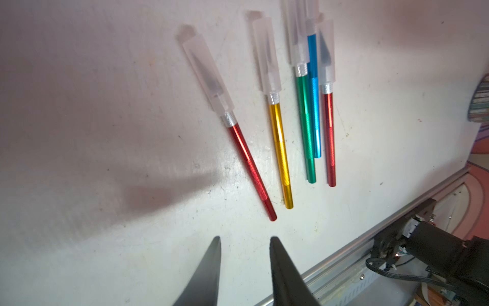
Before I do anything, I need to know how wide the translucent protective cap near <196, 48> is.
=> 1.3 cm
